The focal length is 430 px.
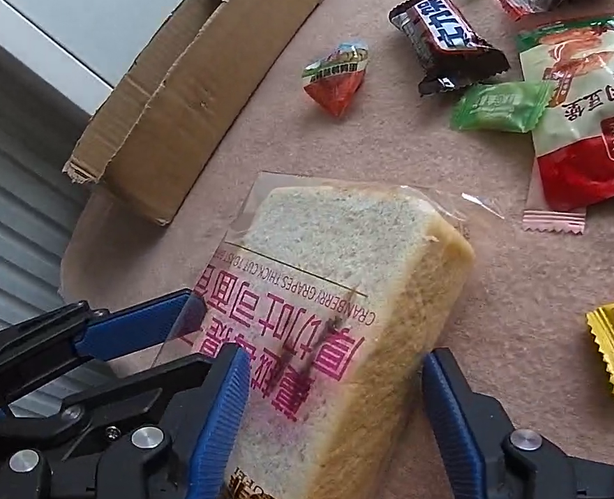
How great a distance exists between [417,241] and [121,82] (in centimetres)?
38.0

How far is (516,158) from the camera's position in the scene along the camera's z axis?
139 mm

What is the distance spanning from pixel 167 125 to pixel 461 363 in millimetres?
224

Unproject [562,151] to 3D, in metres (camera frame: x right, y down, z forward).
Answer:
(0.083, -0.032, 0.119)

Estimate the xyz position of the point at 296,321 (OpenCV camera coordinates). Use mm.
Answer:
(-3, 20, 119)

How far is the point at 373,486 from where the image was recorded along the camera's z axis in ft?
0.366

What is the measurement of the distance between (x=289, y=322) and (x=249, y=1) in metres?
0.247

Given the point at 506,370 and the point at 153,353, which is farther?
the point at 153,353

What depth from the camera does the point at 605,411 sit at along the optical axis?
0.281 feet

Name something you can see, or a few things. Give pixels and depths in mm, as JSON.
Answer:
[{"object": "dark chocolate bar", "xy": [444, 35], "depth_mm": 168}, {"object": "red-and-green snack pouch", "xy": [608, 105], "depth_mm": 108}]

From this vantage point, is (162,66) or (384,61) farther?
(162,66)

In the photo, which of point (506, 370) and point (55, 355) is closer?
point (506, 370)

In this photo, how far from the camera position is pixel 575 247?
0.367 ft

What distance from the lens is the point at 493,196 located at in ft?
0.458

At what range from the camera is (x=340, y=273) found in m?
0.116

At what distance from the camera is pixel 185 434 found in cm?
8.1

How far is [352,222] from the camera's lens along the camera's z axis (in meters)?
0.122

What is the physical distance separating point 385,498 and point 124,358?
0.634 feet
